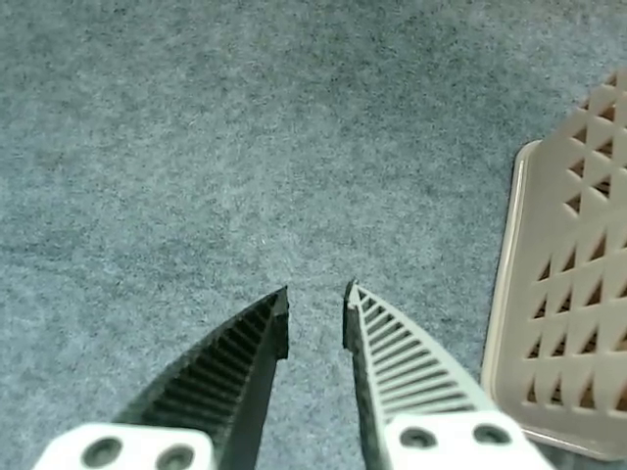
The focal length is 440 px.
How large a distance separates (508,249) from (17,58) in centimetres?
26.1

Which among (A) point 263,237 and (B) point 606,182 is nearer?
(B) point 606,182

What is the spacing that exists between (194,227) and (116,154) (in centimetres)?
5.4

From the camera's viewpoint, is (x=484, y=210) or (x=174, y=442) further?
(x=484, y=210)

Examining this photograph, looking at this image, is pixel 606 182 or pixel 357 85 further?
pixel 357 85

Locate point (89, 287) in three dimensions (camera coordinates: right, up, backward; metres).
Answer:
(-0.097, -0.023, -0.192)

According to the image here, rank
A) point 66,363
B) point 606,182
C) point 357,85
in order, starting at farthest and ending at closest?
point 357,85 > point 66,363 > point 606,182

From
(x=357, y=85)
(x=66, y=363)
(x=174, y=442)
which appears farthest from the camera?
(x=357, y=85)

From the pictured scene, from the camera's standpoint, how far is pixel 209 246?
20.1cm

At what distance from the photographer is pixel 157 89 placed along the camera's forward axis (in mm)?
225

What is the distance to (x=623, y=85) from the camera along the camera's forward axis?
0.154m

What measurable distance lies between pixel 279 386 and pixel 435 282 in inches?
3.31

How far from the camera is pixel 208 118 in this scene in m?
0.222

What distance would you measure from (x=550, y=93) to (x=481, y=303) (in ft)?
0.416

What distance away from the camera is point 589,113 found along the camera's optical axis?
171 millimetres

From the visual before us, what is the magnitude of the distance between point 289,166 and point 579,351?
14.1cm

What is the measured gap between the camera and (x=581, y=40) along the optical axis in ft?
0.839

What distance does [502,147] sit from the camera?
9.06 inches

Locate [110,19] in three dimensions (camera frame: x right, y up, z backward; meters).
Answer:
(-0.108, 0.115, -0.236)

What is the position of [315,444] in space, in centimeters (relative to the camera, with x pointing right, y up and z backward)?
(0.1, -8.5, -17.9)

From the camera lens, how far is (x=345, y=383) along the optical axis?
18.8 cm

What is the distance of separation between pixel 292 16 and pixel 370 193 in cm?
11.2

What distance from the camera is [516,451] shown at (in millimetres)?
71
